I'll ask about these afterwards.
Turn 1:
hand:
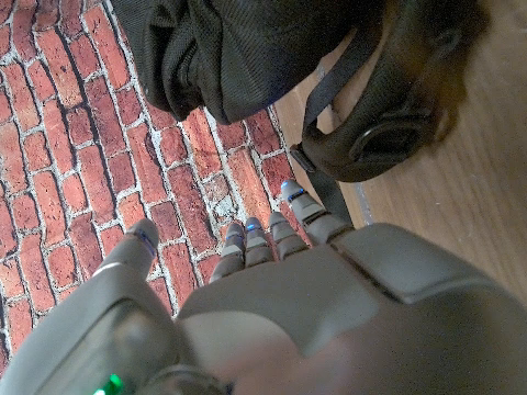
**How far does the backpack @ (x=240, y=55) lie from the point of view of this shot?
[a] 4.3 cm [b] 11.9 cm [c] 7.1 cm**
b

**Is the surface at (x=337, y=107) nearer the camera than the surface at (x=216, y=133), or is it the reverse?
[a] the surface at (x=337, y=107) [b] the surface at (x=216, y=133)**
a

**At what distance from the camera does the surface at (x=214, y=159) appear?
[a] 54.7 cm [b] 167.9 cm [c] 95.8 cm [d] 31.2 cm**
a

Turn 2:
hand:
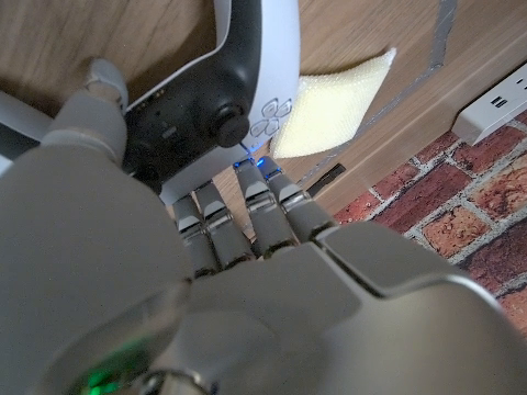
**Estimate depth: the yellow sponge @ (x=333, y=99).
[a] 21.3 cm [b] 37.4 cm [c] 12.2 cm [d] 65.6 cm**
a

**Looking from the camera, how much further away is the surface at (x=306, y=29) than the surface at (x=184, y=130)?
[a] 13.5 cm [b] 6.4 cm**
b

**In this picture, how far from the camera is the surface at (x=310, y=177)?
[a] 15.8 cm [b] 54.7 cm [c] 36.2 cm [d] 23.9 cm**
c

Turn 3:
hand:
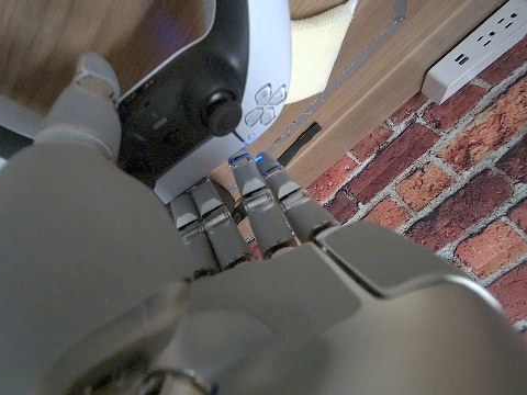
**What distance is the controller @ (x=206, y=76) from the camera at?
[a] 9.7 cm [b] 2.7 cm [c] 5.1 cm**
a

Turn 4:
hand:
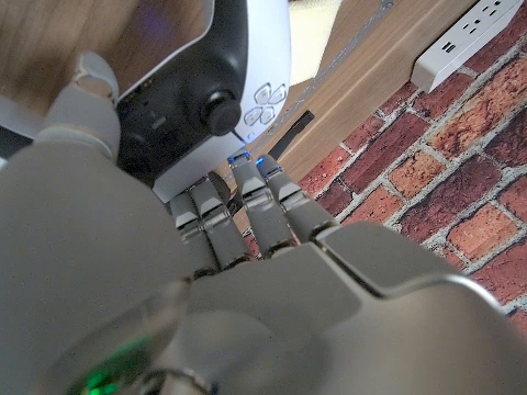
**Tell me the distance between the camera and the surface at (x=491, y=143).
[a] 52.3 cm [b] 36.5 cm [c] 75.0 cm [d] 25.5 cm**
a

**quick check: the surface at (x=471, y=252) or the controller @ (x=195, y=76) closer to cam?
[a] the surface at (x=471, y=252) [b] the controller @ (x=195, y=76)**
b

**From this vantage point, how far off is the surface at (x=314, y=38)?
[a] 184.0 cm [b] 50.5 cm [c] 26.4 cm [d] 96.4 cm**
c

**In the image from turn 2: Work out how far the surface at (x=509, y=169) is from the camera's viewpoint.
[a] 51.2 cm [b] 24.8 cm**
a

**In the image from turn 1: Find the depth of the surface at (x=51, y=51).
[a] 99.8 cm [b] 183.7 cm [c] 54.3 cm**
c

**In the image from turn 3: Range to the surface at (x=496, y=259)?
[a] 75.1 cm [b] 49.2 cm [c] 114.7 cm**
b

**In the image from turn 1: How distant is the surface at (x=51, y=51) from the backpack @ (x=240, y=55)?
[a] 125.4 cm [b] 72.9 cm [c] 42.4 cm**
b

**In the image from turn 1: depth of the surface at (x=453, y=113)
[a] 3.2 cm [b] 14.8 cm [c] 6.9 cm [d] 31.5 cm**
b

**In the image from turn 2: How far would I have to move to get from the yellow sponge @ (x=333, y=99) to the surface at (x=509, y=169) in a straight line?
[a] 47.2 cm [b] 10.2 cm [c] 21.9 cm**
a

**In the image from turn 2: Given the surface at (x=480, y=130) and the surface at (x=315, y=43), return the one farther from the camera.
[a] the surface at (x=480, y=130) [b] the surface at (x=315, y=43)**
a

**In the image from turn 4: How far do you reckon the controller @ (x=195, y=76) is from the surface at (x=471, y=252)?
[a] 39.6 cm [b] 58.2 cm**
b

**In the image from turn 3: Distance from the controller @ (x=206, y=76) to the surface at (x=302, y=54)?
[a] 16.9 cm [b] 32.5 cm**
a

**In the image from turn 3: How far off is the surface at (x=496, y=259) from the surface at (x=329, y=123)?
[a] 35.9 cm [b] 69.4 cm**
a

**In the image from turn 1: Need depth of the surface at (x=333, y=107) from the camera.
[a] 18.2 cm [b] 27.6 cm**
b

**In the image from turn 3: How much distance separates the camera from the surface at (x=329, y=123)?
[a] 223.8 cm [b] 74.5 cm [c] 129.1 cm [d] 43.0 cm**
d

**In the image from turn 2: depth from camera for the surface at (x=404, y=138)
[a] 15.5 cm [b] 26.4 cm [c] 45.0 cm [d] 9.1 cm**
c

